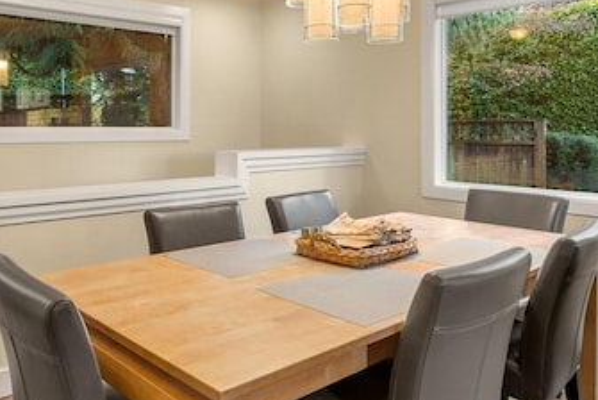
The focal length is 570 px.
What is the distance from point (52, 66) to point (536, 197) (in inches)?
116

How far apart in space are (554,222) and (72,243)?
215 centimetres

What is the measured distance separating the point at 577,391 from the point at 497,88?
2005 millimetres

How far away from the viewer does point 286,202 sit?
8.78ft

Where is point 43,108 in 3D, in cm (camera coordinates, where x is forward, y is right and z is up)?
(355, -171, 61)

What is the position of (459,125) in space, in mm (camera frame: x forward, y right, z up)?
(3827, 993, 487)

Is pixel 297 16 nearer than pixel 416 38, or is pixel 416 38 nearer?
pixel 416 38

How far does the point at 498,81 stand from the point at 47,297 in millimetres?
3243

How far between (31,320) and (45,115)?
2848 mm

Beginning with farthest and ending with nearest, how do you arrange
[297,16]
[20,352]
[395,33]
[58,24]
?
[297,16]
[58,24]
[395,33]
[20,352]

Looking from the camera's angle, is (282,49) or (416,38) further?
(282,49)

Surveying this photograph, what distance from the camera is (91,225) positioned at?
2.58m

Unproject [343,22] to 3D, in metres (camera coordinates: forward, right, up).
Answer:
(1.92, 0.15, 0.60)

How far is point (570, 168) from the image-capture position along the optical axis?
3482 mm

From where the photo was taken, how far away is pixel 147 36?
4.14 metres

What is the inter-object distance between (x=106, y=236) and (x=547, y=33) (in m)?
2.71

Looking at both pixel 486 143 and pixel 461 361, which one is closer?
pixel 461 361

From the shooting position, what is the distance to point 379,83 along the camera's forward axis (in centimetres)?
401

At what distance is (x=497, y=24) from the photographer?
3.63m

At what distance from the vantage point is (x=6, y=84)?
3363 millimetres

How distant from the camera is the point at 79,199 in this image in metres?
2.51

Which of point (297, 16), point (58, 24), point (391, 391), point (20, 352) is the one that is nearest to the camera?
point (20, 352)

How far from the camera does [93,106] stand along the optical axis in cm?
384
